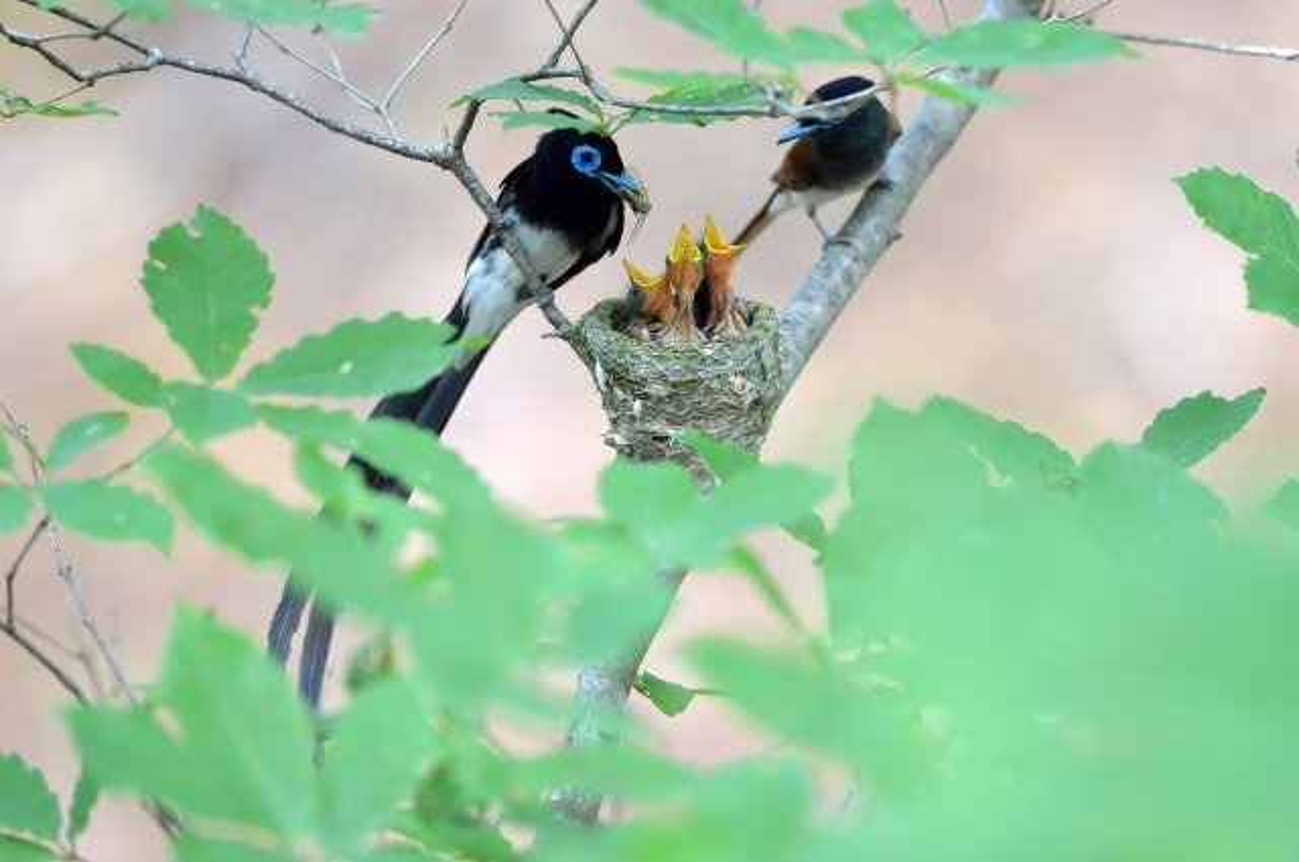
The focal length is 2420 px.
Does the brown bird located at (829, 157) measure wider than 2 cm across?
Yes
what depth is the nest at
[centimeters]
92.3 cm
